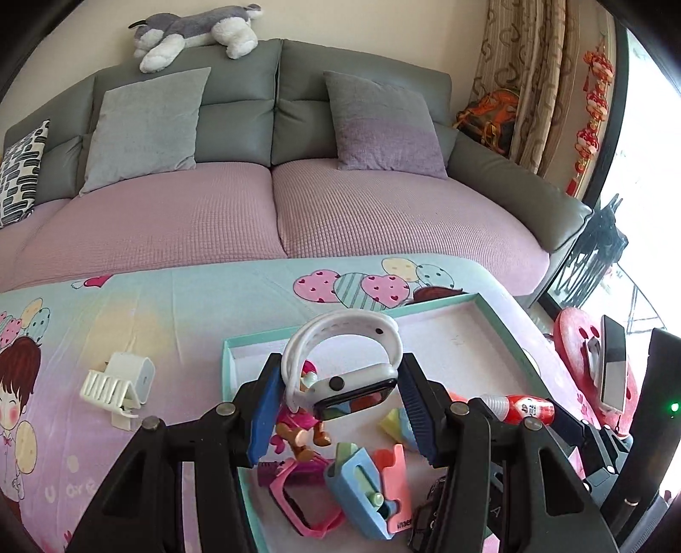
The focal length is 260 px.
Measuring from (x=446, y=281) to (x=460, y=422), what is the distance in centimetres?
30.9

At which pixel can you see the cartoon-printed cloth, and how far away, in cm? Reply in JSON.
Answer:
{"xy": [170, 306], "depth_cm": 25.1}

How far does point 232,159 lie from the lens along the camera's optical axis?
70.6cm

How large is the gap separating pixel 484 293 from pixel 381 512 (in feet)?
1.06

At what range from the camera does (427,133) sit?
734 millimetres

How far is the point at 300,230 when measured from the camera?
0.45 m

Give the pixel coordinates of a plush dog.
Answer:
[191,30]

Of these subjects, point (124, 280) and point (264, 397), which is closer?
point (264, 397)

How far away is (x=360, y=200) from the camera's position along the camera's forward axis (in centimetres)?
51.3

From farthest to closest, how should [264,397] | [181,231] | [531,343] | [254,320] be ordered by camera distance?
[181,231] > [531,343] > [254,320] > [264,397]

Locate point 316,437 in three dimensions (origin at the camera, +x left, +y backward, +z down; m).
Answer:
(0.014, -0.149, 0.092)

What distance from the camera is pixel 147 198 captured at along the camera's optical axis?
430 mm

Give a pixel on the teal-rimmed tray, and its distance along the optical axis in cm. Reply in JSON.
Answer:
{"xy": [454, 347], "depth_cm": 26.2}

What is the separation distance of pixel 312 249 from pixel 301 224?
0.07 metres

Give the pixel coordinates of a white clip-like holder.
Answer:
(119, 387)

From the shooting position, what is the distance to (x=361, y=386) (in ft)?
0.31

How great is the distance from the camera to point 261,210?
0.48m

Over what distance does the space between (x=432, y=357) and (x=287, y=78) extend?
38.80 inches

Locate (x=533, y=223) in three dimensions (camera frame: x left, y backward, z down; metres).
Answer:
(-0.618, -0.646, -0.222)

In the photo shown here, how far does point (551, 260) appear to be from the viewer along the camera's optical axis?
0.66 m

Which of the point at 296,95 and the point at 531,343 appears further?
the point at 296,95

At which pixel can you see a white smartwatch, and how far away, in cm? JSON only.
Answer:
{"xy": [353, 383], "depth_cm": 9.4}
